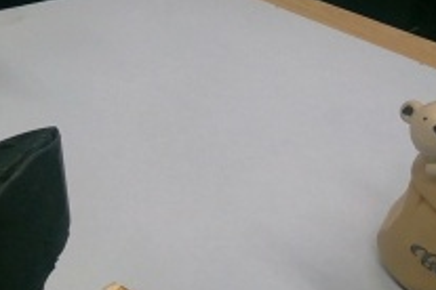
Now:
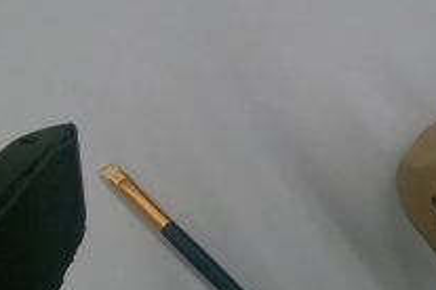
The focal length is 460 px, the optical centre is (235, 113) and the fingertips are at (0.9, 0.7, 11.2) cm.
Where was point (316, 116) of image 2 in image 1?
[294, 219]
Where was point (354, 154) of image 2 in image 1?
[336, 243]
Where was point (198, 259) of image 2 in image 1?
out of view
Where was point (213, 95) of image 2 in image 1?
[200, 216]
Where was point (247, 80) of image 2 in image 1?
[227, 202]
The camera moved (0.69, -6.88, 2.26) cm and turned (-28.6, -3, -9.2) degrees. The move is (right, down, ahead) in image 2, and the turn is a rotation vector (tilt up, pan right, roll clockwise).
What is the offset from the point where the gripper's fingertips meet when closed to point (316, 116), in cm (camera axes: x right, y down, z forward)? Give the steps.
Same point in image 1: (294, 219)
Lens distortion: small
With the camera's turn undone = (294, 219) rotated by (28.6, 3, 9.2) degrees = (320, -4)
Shift in y = -4 − 116 = -120 px
Pixels from centre = -4 − 113 = -117 px
Depth = (focal length × move down − pixels from centre × move ahead) ÷ shift = (460 × (-6.88) − (-117) × 2.26) ÷ (-120) = (-3164.8 − (-264.42)) ÷ (-120) = -2900.38 ÷ (-120) = 24.2 cm
Right of the camera = (x − centre x) × depth ÷ focal length = (316 − 235) × 24.2 ÷ 460 = 4.3 cm
Down from the camera = (y − centre y) × depth ÷ focal length = (116 − 113) × 24.2 ÷ 460 = 0.2 cm
Offset = (right, down, depth) − fingertips = (4.3, 0.2, 24.2) − (0.9, 0.7, 11.2) = (3.4, -0.5, 13.0) cm
Would the fingertips close on that exact spot? no
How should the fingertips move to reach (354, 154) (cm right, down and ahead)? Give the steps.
Same point in image 1: (336, 243)
Lens distortion: small
With the camera's turn undone = (336, 243) rotated by (28.6, 3, 9.2) degrees = (356, 26)
Shift in y = 26 − 154 = -128 px
Pixels from centre = 26 − 113 = -87 px
Depth = (focal length × move down − pixels from centre × move ahead) ÷ shift = (460 × (-6.88) − (-87) × 2.26) ÷ (-128) = (-3164.8 − (-196.62)) ÷ (-128) = -2968.18 ÷ (-128) = 23.2 cm
Right of the camera = (x − centre x) × depth ÷ focal length = (354 − 235) × 23.2 ÷ 460 = 6.0 cm
Down from the camera = (y − centre y) × depth ÷ focal length = (154 − 113) × 23.2 ÷ 460 = 2.1 cm
Offset = (right, down, depth) − fingertips = (6.0, 2.1, 23.2) − (0.9, 0.7, 11.2) = (5.1, 1.4, 12.0) cm
Would the fingertips close on that exact spot? no
